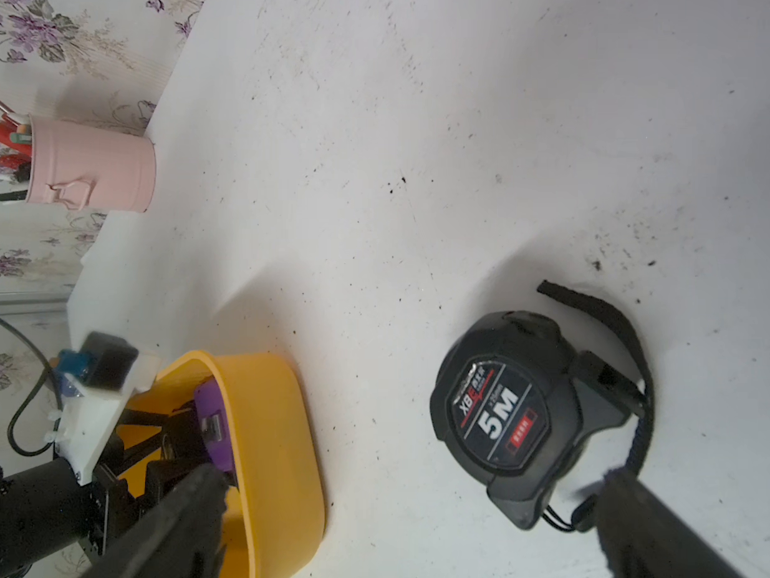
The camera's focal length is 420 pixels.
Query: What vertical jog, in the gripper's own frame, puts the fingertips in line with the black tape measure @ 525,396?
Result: 0.033 meters down
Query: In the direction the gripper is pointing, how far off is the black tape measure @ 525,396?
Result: 0.062 meters
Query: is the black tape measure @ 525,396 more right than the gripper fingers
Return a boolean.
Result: true
